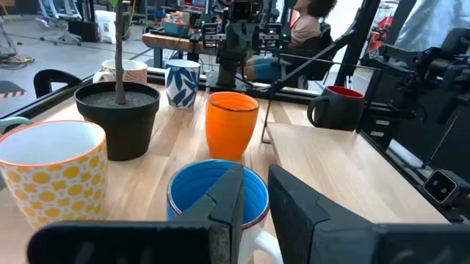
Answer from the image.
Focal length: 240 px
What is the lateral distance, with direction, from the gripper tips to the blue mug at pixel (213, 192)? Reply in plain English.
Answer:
Lining my fingers up with the blue mug at pixel (213, 192) takes a sideways move of 17 millimeters to the left.
